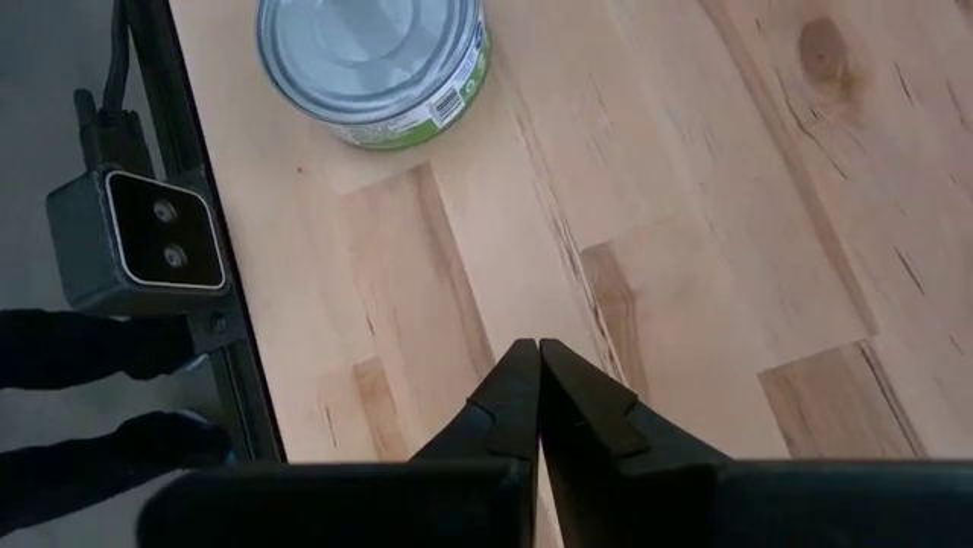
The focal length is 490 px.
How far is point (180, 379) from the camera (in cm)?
107.5
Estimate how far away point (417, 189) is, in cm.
20.2
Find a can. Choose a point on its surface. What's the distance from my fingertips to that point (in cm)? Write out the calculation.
Where the fingertips would meet: at (544, 360), depth ≈ 10.9 cm
Can: at (376, 63), depth ≈ 17.7 cm
Ahead = object depth - fingertip depth = 17.7 - 10.9 = 6.8 cm
Right of the fingertips ≈ -5.4 cm
Down from the fingertips ≈ -9.5 cm
Straight-line distance = sqrt(ahead^2 + right^2 + down^2) = sqrt(6.8^2 + (-5.4)^2 + (-9.5)^2) = 12.9 cm
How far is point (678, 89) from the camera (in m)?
0.189
